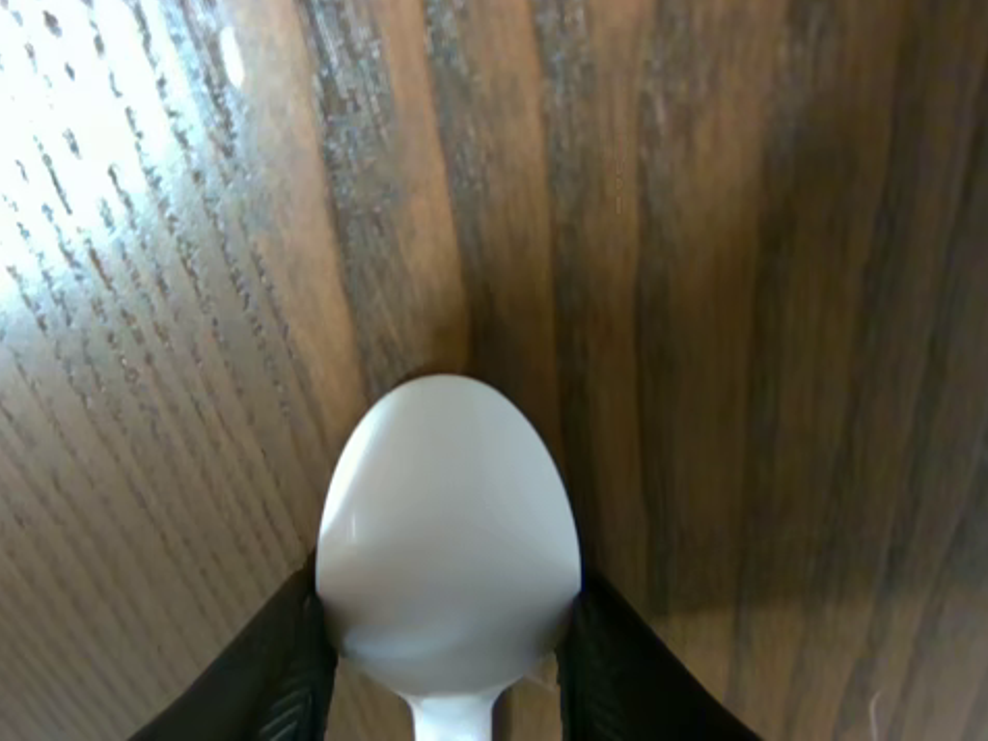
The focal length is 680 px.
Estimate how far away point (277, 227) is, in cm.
7.0
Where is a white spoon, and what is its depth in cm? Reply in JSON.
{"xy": [449, 551], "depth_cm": 7.9}
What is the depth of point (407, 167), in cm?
6.6
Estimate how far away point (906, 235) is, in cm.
6.9
